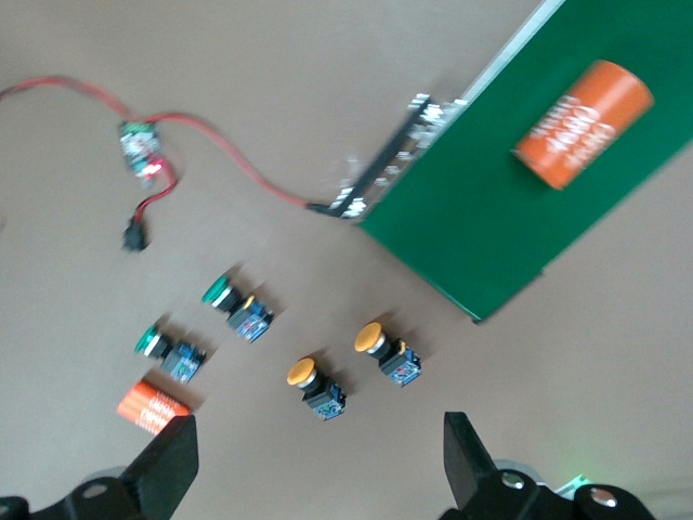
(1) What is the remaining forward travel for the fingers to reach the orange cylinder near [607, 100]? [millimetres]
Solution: Estimated 140 millimetres.
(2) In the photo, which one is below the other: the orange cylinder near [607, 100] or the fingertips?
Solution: In the photo, the fingertips are below the orange cylinder near [607, 100].
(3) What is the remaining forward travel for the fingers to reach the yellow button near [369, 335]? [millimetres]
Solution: Estimated 305 millimetres.
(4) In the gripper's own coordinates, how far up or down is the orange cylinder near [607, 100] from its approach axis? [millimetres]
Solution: Go 165 millimetres up.
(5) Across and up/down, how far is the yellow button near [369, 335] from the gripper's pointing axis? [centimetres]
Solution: Go 3.2 centimetres to the right and 4.4 centimetres down.
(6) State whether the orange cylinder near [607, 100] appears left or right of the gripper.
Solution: Right for the orange cylinder near [607, 100].
